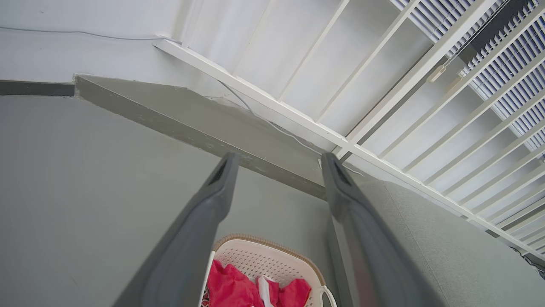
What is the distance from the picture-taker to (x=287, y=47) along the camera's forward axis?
3.055 ft

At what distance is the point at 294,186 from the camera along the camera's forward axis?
898 millimetres

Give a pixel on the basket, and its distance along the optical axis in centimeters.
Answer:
[264,259], 50.0 centimeters

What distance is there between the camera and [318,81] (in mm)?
1010

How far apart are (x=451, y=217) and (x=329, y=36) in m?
0.810

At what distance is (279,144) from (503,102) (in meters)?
1.019

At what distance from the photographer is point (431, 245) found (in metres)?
0.482

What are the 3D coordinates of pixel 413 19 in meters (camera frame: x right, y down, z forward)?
(0.490, -0.446, 0.706)

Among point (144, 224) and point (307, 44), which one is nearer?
point (144, 224)

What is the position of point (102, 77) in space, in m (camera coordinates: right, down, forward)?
(-0.548, -0.226, 0.655)

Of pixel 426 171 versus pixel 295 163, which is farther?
pixel 426 171

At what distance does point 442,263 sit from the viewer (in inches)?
17.57

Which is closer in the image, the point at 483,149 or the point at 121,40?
the point at 121,40

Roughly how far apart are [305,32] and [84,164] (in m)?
0.904

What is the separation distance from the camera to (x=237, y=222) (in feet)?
2.095

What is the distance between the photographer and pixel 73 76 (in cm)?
60.2

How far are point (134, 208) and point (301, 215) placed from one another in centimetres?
55.5

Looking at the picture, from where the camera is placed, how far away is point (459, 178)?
1156 millimetres
